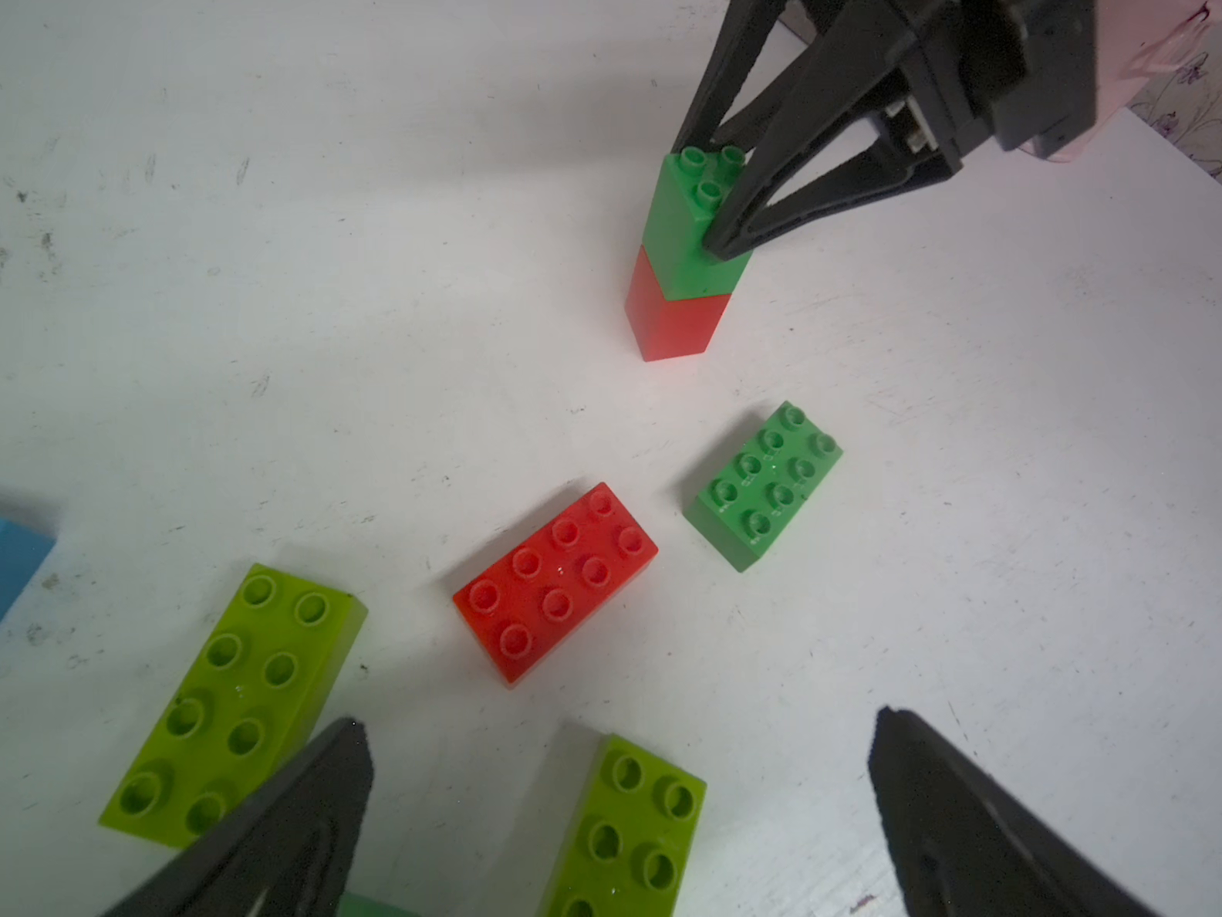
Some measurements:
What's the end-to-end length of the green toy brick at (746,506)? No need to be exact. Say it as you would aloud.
Six centimetres.
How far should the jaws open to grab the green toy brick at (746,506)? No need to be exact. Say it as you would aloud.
Three centimetres.
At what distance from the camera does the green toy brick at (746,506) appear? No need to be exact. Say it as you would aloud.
Twenty centimetres.
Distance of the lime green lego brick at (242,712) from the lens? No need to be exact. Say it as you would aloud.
Fourteen centimetres.
